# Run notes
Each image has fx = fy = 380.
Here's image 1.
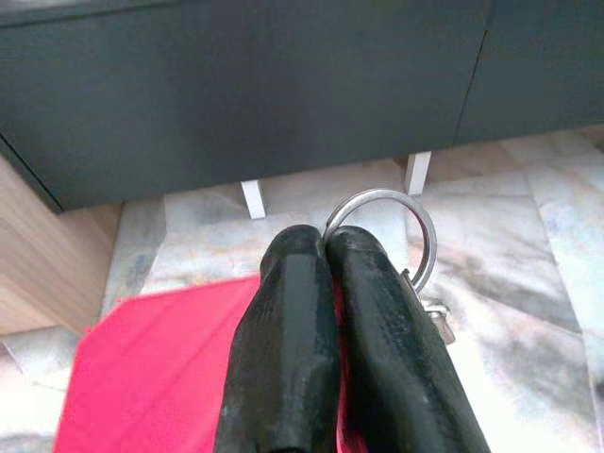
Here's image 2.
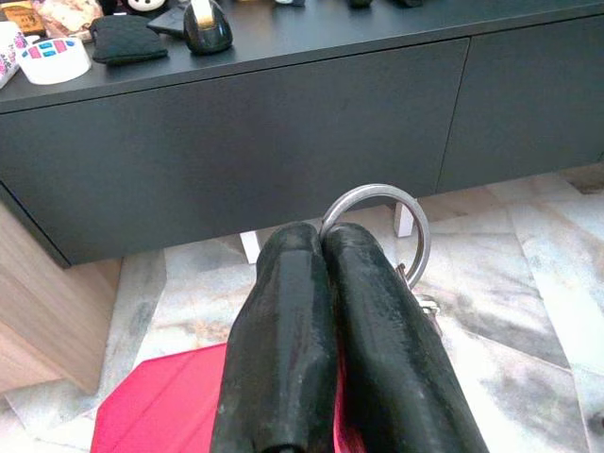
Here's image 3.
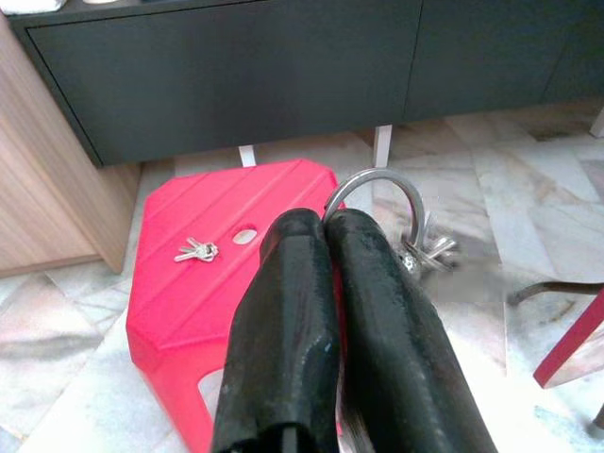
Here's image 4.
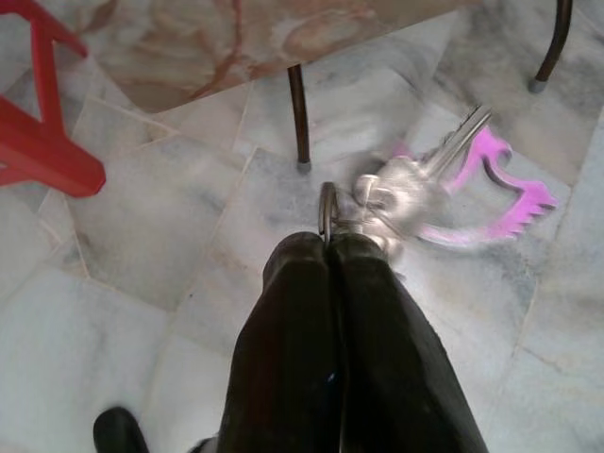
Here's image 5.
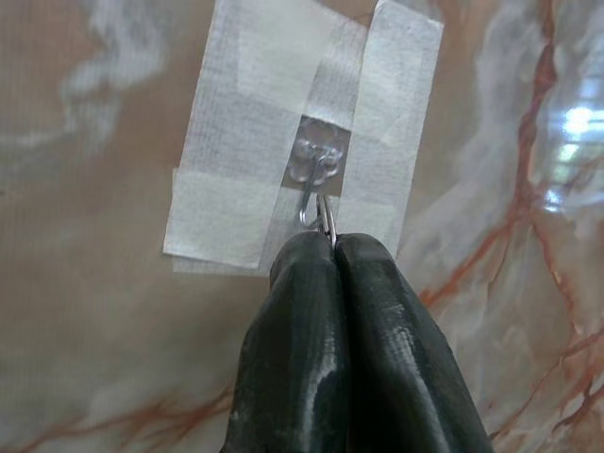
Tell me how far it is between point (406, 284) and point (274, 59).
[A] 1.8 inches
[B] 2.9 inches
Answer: [B] 2.9 inches
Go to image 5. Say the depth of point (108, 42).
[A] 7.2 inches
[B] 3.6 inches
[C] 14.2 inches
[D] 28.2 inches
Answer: [B] 3.6 inches
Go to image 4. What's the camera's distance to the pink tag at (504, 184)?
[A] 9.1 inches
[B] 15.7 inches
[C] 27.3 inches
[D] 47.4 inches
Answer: [C] 27.3 inches
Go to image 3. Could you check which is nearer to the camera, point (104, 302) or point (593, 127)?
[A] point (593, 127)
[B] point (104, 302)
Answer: [B] point (104, 302)
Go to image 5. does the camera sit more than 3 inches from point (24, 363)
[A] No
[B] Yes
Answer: [B] Yes
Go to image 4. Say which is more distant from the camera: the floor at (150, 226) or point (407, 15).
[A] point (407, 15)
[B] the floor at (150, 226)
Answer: [B] the floor at (150, 226)
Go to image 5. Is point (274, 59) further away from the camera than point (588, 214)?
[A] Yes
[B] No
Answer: [B] No
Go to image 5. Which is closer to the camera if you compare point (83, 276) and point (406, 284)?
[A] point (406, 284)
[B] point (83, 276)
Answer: [A] point (406, 284)
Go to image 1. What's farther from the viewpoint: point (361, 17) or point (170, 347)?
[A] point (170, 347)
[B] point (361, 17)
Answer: [B] point (361, 17)
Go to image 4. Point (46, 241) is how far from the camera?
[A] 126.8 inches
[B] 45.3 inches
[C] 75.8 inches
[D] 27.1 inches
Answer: [D] 27.1 inches
